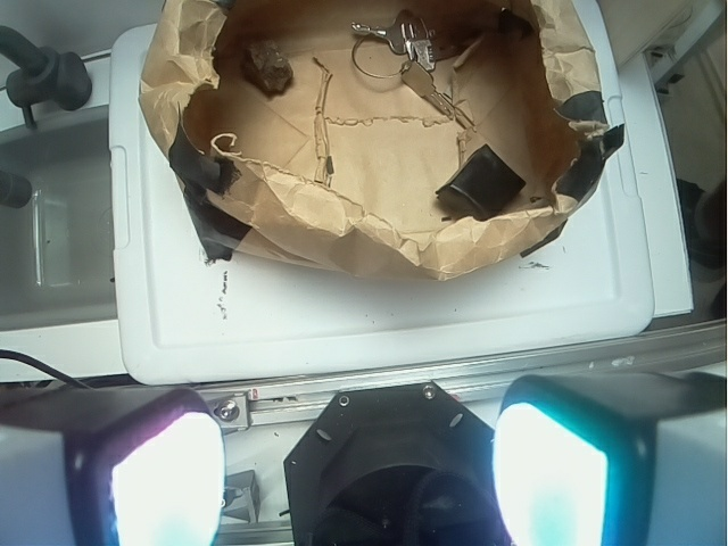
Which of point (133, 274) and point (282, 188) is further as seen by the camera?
point (133, 274)

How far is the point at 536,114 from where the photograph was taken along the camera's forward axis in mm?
285

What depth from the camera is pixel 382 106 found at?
295 mm

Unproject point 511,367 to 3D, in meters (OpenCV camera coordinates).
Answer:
(0.124, 0.067, 0.277)

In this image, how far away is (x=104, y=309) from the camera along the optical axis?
287 millimetres

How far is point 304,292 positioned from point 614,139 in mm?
210

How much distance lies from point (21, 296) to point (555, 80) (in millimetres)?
413

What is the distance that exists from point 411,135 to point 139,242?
8.99 inches

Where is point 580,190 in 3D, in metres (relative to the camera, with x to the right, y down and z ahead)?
(0.109, -0.041, 0.169)

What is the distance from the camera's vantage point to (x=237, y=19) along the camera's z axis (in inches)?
10.61

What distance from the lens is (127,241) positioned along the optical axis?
0.286m

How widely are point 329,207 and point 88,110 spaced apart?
268mm

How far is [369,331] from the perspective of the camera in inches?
11.05

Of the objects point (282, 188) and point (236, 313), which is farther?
point (236, 313)

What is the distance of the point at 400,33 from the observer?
0.293 meters

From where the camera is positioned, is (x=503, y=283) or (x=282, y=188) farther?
(x=503, y=283)

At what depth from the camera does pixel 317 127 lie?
0.293m

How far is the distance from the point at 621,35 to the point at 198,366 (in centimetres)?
42.2

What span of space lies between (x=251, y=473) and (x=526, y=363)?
0.723 ft

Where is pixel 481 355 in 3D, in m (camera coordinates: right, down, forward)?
(0.101, 0.057, 0.278)

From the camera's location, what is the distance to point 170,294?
285mm
